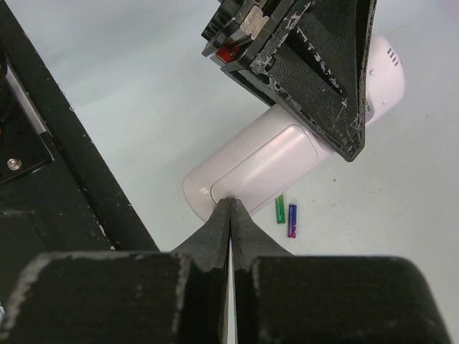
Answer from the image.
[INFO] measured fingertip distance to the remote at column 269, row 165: 1 inch.
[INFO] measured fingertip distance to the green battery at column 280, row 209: 9 inches.
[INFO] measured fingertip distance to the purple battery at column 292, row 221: 9 inches.
